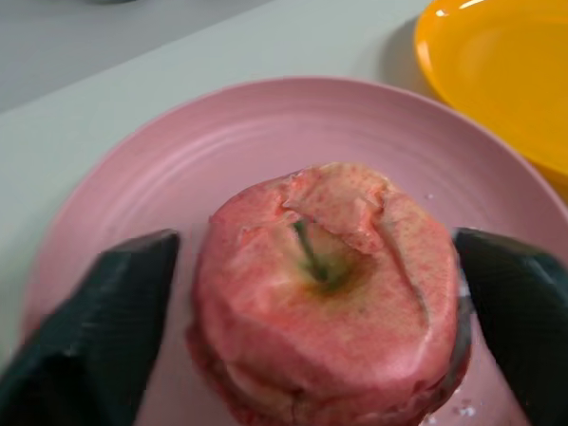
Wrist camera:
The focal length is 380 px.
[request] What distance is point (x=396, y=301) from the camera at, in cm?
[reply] 7.0 cm
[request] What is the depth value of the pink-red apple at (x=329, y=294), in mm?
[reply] 73 mm
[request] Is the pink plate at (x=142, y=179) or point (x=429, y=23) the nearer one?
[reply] the pink plate at (x=142, y=179)
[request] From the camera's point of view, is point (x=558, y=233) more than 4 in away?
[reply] yes
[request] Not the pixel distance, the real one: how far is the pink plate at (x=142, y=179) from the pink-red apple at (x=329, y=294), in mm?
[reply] 130 mm
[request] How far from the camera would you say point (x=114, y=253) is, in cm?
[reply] 7.4 cm
